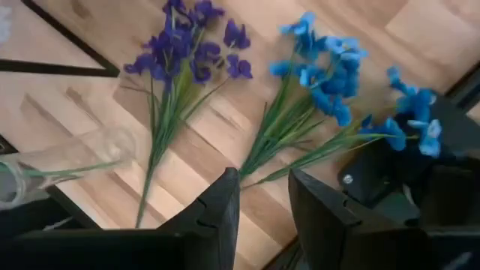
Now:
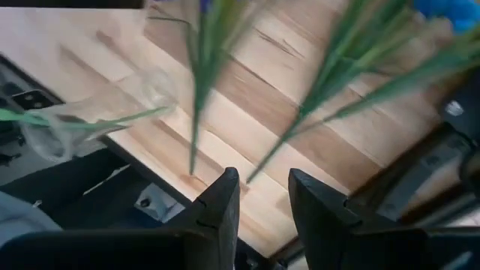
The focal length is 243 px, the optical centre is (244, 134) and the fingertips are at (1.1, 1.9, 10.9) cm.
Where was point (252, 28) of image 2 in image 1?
[207, 105]
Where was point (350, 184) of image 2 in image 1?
[281, 240]
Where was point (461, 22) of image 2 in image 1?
[342, 120]
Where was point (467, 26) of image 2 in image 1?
[345, 123]
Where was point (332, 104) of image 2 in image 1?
[265, 169]
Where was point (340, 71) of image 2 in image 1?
[270, 145]
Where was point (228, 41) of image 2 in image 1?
[186, 112]
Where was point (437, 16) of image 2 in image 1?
[329, 114]
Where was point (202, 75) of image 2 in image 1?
[160, 137]
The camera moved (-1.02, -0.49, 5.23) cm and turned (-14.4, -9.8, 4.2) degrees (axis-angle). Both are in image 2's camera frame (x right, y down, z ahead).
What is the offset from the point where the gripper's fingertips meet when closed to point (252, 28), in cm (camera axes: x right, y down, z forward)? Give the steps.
In image 1: (207, 105)
Lens distortion: small, but the point shifts too little to triangulate reliably
Estimated depth ≈ 23.7 cm
Right of the camera ≈ 0.7 cm
Down from the camera ≈ -10.5 cm
From the fingertips = (right, down, depth) - fingertips = (0.7, -10.5, 23.7) - (1.1, 1.9, 10.9) = (-0.4, -12.4, 12.8) cm
Between the fingers? no
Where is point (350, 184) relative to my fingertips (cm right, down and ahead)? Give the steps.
In image 1: (281, 240)
Lens distortion: small
Corrected for the turn = (281, 240) rotated by (14.4, 9.8, -4.2) degrees = (326, 172)
Disparity in x = 326 - 350 = -24 px
Pixels from centre = 326 - 244 = 82 px
Depth = (focal length * move right - pixels from centre * move ahead) / disparity = (243 * (-1.02) - 82 * 5.23) / (-24) = (-247.86 - 428.86) / (-24) = -676.72 / (-24) = 28.2 cm
Right of the camera = (x - centre x) * depth / focal length = (350 - 244) * 28.2 / 243 = 12.3 cm
Down from the camera = (y - centre y) * depth / focal length = (184 - 134) * 28.2 / 243 = 5.8 cm
From the fingertips = (right, down, depth) - fingertips = (12.3, 5.8, 28.2) - (1.1, 1.9, 10.9) = (11.2, 3.9, 17.3) cm
Between the fingers? no
